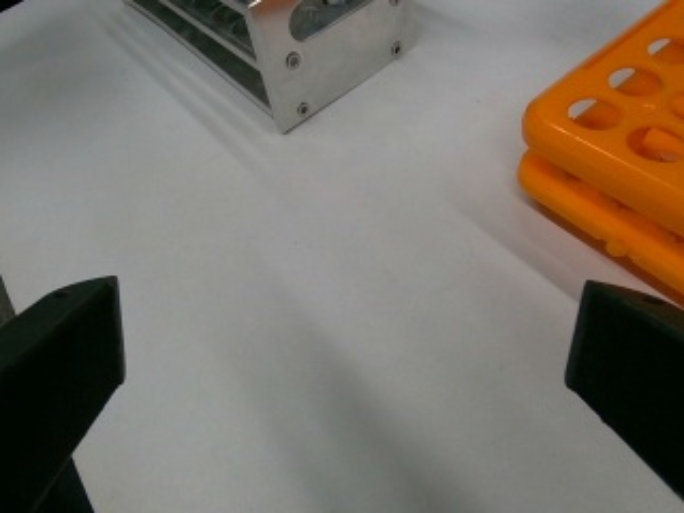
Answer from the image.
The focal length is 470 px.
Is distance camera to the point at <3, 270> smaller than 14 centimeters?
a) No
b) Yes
a
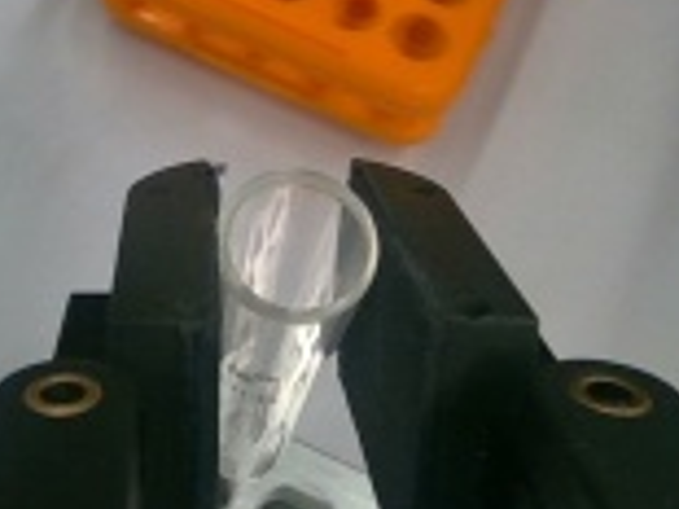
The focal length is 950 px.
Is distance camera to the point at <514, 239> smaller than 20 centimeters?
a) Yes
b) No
b
